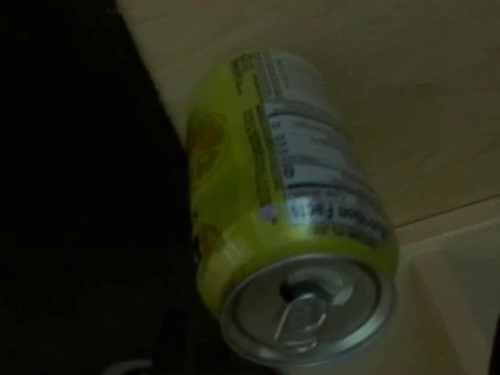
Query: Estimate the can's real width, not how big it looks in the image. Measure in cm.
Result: 5.7
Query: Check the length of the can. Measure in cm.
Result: 11.8
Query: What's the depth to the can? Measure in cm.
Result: 15.3
